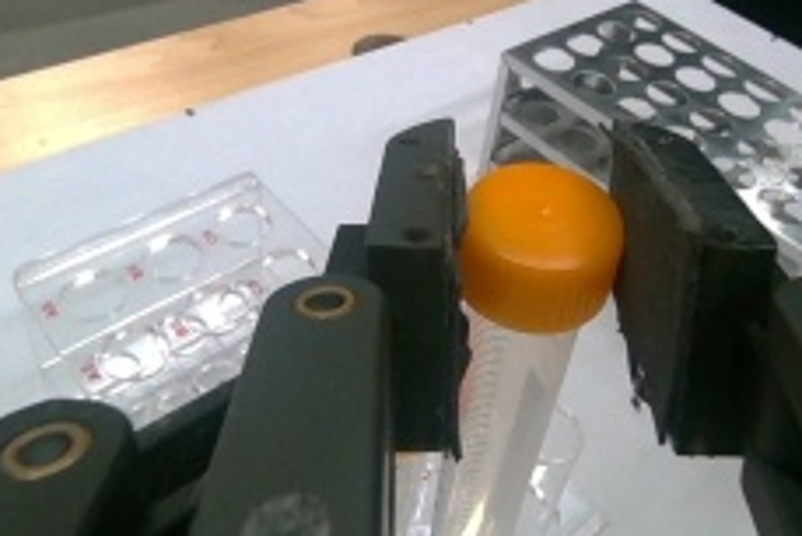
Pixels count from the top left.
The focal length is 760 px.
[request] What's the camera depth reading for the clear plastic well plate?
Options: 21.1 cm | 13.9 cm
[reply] 21.1 cm
